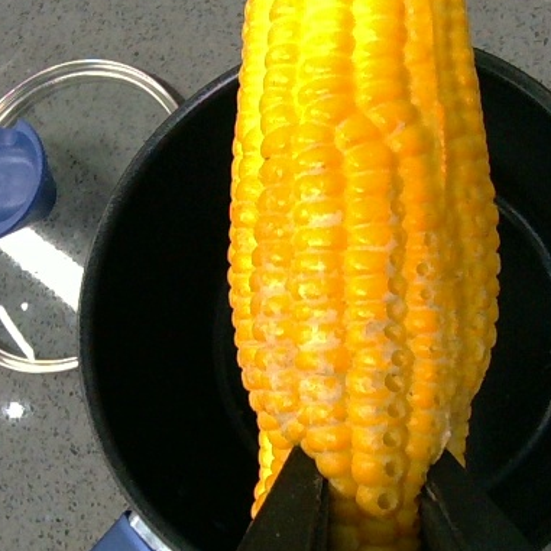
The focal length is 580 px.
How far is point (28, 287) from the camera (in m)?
0.301
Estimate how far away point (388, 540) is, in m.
0.081
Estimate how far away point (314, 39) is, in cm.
9.2
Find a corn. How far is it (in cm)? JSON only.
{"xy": [366, 265], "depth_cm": 8.4}
